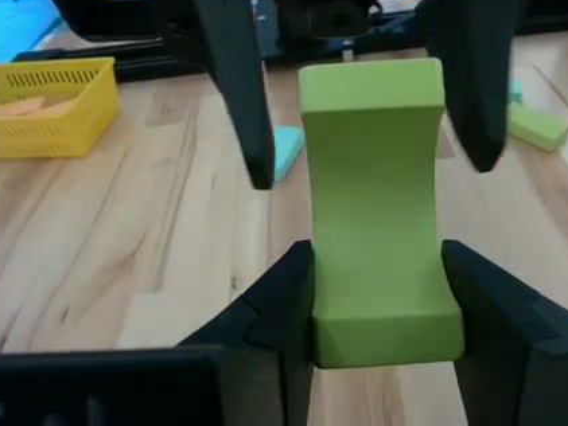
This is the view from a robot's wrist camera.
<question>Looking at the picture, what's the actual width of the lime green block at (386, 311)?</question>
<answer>28 millimeters</answer>
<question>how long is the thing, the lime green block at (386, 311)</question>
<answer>64 millimeters</answer>
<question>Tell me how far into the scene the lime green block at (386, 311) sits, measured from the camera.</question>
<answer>88 millimeters</answer>
